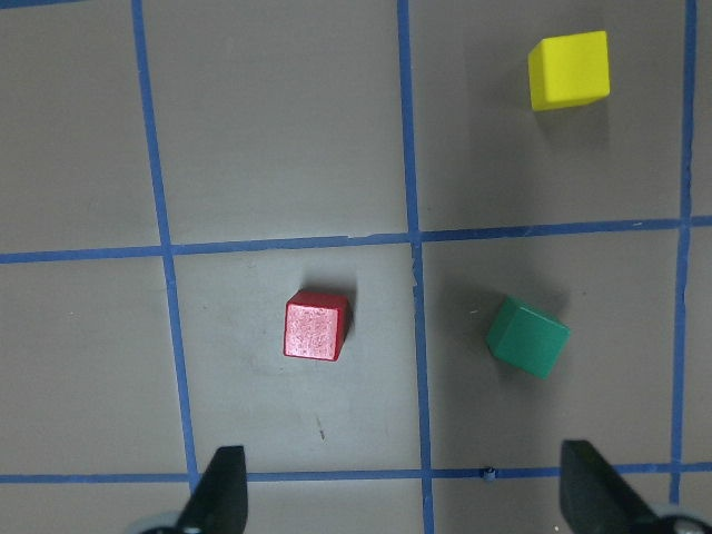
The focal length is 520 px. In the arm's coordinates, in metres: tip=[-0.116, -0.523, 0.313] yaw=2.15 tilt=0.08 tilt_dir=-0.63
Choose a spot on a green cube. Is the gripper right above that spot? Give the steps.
Green cube: pixel (527, 338)
Where the gripper would land: (400, 279)
Gap right in the image ~ 0.107 m
Gap up in the image ~ -0.044 m
Image right, in the arm's axes = (cos(yaw), sin(yaw)) = (cos(2.15), sin(2.15)) = (-0.547, 0.837)
Image up, in the arm's axes = (-sin(yaw), cos(yaw)) = (-0.837, -0.547)
Move = gap right * image right + gap up * image up = 0.107 * (-0.547, 0.837) + (-0.044) * (-0.837, -0.547) = (-0.022, 0.114) m
New position = tip + move = (-0.116, -0.523) + (-0.022, 0.114) = (-0.138, -0.409) m
Distance to move = sqrt((-0.022)**2 + 0.114**2) = 0.116 m
Lined up (within 0.02 m)? 0.116 >= 0.02, so no
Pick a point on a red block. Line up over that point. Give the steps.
Red block: pixel (315, 322)
Where the gripper would land: (400, 279)
Gap right in the image ~ -0.074 m
Gap up in the image ~ -0.029 m
Image right, in the arm's axes = (cos(yaw), sin(yaw)) = (cos(2.15), sin(2.15)) = (-0.547, 0.837)
Image up, in the arm's axes = (-sin(yaw), cos(yaw)) = (-0.837, -0.547)
Move = gap right * image right + gap up * image up = -0.074 * (-0.547, 0.837) + (-0.029) * (-0.837, -0.547) = (0.065, -0.046) m
New position = tip + move = (-0.116, -0.523) + (0.065, -0.046) = (-0.051, -0.569) m
Distance to move = sqrt(0.065**2 + (-0.046)**2) = 0.080 m
Already lined up (within 0.02 m)? 0.080 >= 0.02, so no
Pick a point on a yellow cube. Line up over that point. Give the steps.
Yellow cube: pixel (567, 63)
Where the gripper would land: (400, 279)
Gap right in the image ~ 0.133 m
Gap up in the image ~ 0.180 m
Image right, in the arm's axes = (cos(yaw), sin(yaw)) = (cos(2.15), sin(2.15)) = (-0.547, 0.837)
Image up, in the arm's axes = (-sin(yaw), cos(yaw)) = (-0.837, -0.547)
Move = gap right * image right + gap up * image up = 0.133 * (-0.547, 0.837) + 0.180 * (-0.837, -0.547) = (-0.223, 0.013) m
New position = tip + move = (-0.116, -0.523) + (-0.223, 0.013) = (-0.339, -0.510) m
Distance to move = sqrt((-0.223)**2 + 0.013**2) = 0.223 m
Already lined up (within 0.02 m)? 0.223 >= 0.02, so no
